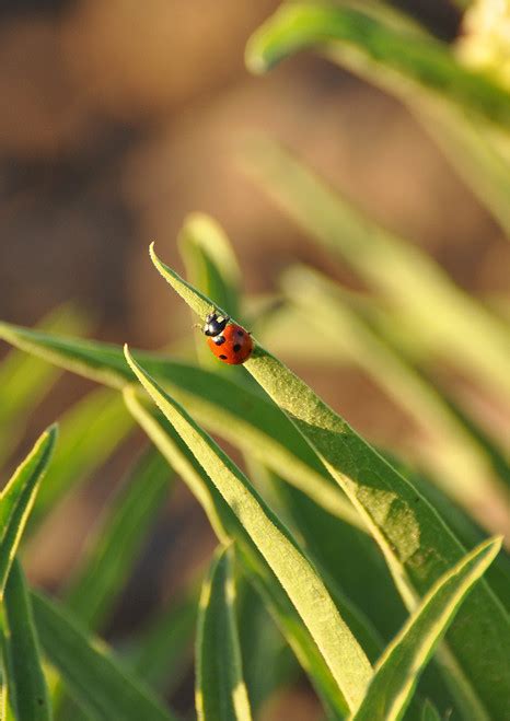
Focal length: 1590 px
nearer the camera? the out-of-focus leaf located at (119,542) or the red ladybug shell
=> the red ladybug shell
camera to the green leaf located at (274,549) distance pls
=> 6.7in
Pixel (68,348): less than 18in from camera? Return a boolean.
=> true
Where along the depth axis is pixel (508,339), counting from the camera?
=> 13.4in
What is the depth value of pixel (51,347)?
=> 7.7in
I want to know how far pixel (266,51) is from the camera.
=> 9.5in
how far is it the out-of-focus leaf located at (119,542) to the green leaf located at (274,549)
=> 4.0in
